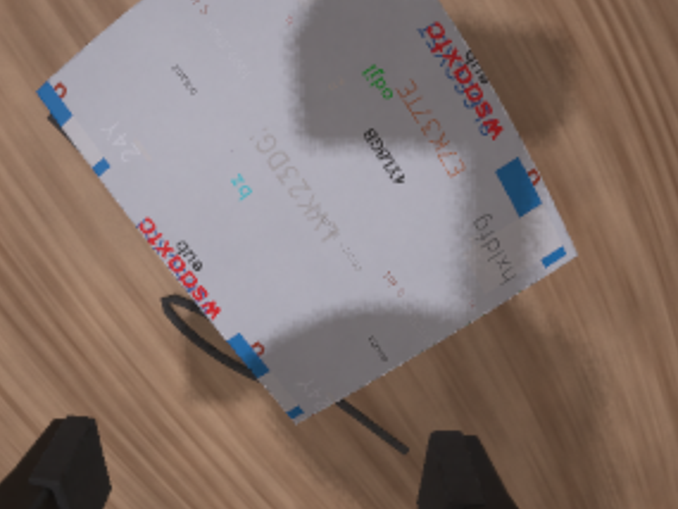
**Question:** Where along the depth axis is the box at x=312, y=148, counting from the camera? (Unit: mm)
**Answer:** 124

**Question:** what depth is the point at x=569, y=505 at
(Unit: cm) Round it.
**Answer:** 24

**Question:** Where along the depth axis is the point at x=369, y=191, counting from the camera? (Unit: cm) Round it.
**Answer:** 13

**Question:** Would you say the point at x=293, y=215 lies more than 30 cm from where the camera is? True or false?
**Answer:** false

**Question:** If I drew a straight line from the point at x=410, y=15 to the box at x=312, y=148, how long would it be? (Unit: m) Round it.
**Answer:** 0.04

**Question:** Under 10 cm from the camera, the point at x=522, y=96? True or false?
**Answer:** false

